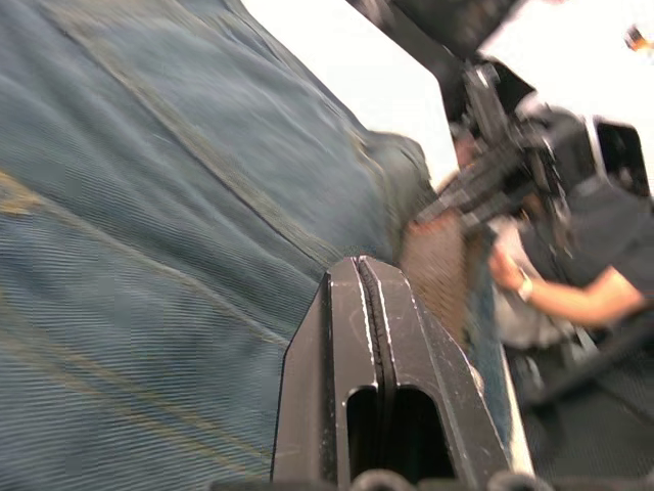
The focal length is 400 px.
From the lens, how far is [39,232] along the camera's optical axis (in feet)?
0.370

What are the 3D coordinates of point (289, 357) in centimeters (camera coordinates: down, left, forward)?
(1.9, 0.6, 6.7)

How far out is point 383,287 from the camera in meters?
0.073

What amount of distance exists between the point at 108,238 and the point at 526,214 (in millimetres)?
211

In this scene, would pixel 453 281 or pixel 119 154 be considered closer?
pixel 119 154

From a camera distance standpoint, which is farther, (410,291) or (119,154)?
(119,154)

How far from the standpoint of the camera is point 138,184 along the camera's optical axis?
5.70 inches

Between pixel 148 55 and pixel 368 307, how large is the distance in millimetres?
188

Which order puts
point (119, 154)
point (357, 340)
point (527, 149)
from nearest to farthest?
1. point (357, 340)
2. point (119, 154)
3. point (527, 149)

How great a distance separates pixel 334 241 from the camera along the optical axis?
0.648 feet

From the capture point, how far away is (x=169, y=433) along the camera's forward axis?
106 mm

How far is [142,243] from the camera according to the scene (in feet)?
0.432

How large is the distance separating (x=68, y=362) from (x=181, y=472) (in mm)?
40

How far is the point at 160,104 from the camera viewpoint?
0.179 meters

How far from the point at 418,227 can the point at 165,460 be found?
17.8cm

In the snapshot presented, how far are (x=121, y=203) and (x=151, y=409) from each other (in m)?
0.069

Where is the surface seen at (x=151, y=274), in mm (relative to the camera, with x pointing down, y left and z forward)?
(9, 55, 127)

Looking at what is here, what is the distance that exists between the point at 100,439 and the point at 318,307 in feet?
0.220

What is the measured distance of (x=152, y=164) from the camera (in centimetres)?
15.5

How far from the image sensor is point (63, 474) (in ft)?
0.288

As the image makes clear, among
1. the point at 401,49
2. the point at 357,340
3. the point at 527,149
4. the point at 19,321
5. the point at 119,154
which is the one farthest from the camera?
the point at 401,49

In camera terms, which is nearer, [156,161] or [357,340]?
[357,340]

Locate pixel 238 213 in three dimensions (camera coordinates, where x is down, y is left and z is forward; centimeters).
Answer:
(-1.3, 3.6, 17.0)
